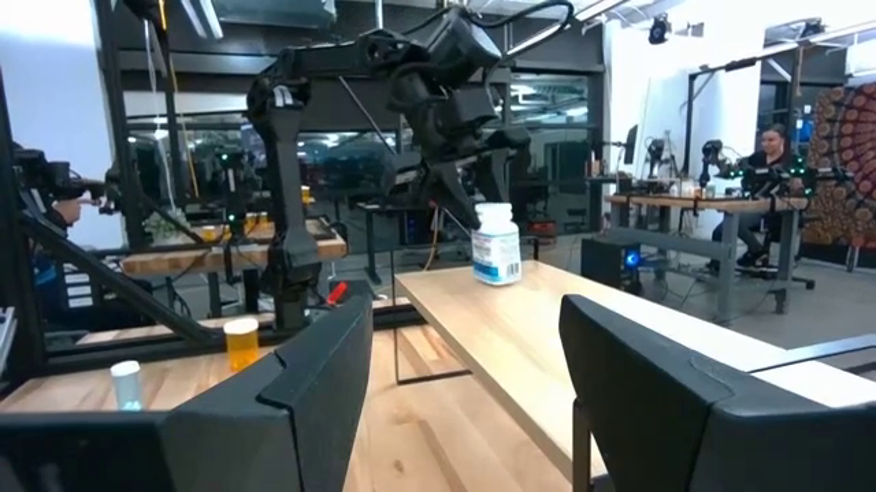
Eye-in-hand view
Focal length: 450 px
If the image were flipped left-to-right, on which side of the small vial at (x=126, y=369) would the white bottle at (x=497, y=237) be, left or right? left
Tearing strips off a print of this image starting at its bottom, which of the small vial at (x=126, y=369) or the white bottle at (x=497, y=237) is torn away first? the small vial
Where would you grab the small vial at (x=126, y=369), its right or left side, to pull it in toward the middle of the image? right
